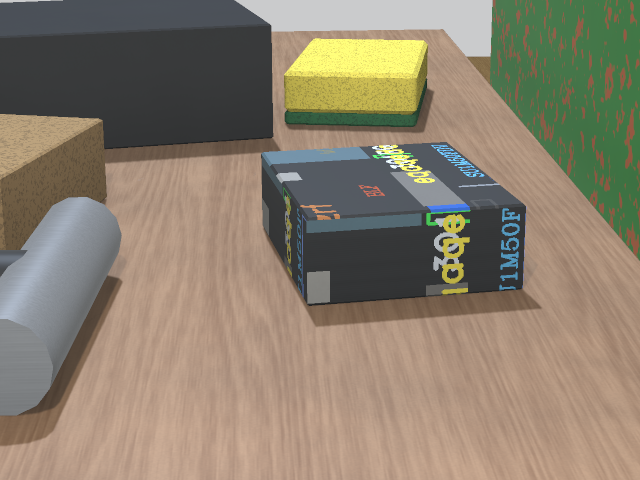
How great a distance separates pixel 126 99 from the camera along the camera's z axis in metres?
0.611

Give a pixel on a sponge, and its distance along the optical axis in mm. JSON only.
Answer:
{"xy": [357, 83], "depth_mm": 650}

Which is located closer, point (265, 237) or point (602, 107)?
point (265, 237)

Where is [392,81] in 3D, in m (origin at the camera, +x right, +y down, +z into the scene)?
(0.034, -0.075, 0.648)

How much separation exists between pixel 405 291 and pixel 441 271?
0.042 feet

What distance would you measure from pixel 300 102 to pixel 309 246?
0.819 feet

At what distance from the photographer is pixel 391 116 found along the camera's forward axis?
65.3 centimetres

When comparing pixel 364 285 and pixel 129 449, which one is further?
pixel 364 285

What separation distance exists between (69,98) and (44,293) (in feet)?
0.839

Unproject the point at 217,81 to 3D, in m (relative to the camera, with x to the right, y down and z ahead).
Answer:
(-0.046, -0.072, 0.620)

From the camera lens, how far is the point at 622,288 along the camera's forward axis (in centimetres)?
43.7

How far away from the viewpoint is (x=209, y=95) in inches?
24.43

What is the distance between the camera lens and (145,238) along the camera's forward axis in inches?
19.30

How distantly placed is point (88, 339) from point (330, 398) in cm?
8.2

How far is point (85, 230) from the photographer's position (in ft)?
1.372

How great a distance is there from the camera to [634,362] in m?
0.380

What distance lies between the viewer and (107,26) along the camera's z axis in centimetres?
61.4

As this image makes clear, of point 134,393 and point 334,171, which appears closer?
point 134,393
